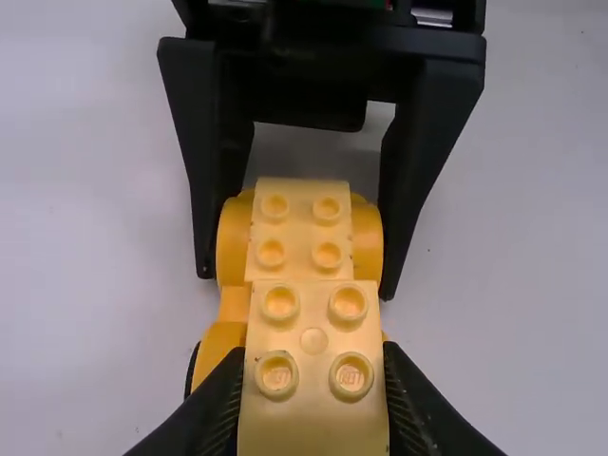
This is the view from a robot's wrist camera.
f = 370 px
how much to move the arm left or right and up or down so it lines up with the yellow four-stud block at (313, 332)
Use centimetres.
left: 0.0, up: 1.3
